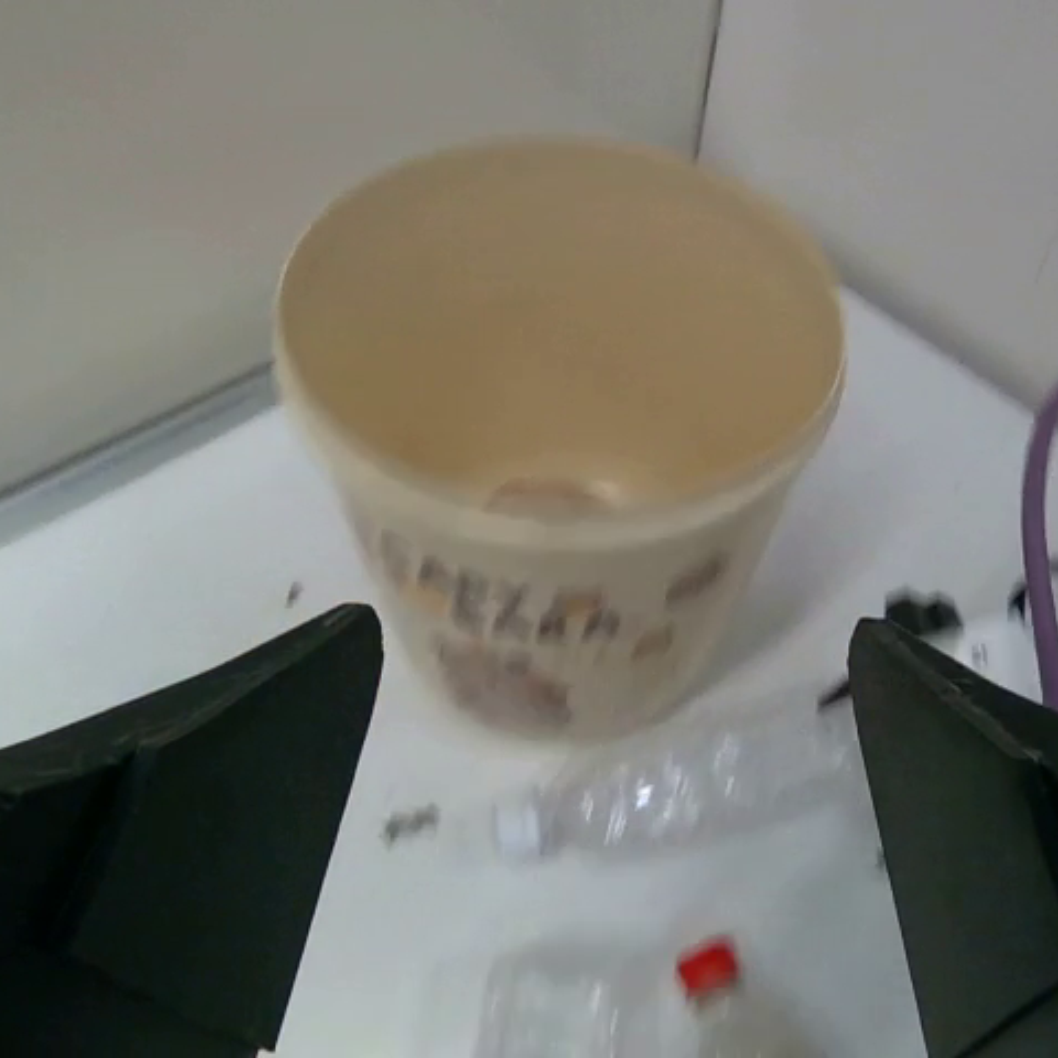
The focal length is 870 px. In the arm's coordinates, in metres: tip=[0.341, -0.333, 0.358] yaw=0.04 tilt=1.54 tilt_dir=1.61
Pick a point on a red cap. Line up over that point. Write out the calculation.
Red cap: pixel (706, 968)
Spot straight below the gripper: (560, 998)
Gap right in the image ≈ 0.070 m
Gap up in the image ≈ 0.014 m
Image right, in the arm's axes = (cos(yaw), sin(yaw)) = (cos(0.04), sin(0.04)) = (0.999, 0.040)
Image up, in the arm's axes = (-sin(yaw), cos(yaw)) = (-0.040, 0.999)
Move = gap right × image right + gap up × image up = 0.070 × (0.999, 0.040) + 0.014 × (-0.040, 0.999) = (0.069, 0.017) m
Target = tip + move = (0.341, -0.333) + (0.069, 0.017) = (0.410, -0.316) m
Length of the move = √(0.069² + 0.017²) = 0.071 m
Lined up before the move (within 0.02 m)? 0.071 ≥ 0.02, so no
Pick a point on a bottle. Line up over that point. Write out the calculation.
Bottle: pixel (677, 787)
Spot straight below the gripper: (560, 998)
Gap right in the image ≈ 0.057 m
Gap up in the image ≈ 0.107 m
Image right, in the arm's axes = (cos(yaw), sin(yaw)) = (cos(0.04), sin(0.04)) = (0.999, 0.040)
Image up, in the arm's axes = (-sin(yaw), cos(yaw)) = (-0.040, 0.999)
Move = gap right × image right + gap up × image up = 0.057 × (0.999, 0.040) + 0.107 × (-0.040, 0.999) = (0.053, 0.109) m
Target = tip + move = (0.341, -0.333) + (0.053, 0.109) = (0.394, -0.224) m
Length of the move = √(0.053² + 0.109²) = 0.121 m
Lined up before the move (within 0.02 m)? 0.121 ≥ 0.02, so no
